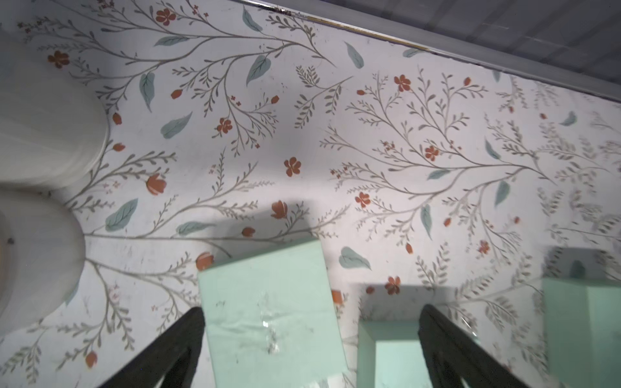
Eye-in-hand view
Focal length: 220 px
From the wrist camera view, how far is the box at [266, 294] from the fingertips? No need to be exact.

7 centimeters

